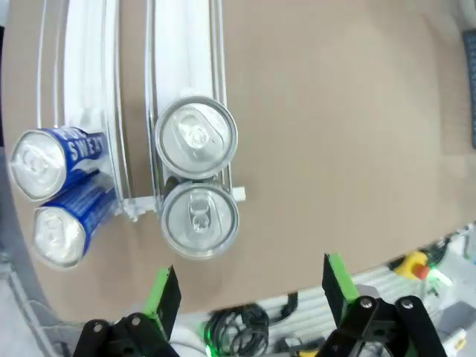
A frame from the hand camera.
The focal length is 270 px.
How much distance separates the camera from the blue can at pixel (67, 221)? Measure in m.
It's about 0.165 metres away.
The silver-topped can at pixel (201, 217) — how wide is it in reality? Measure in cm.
roughly 5.4 centimetres
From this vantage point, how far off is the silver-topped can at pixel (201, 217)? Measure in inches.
Its depth is about 7.1 inches.
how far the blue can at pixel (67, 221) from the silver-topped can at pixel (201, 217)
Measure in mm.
Roughly 99 millimetres.
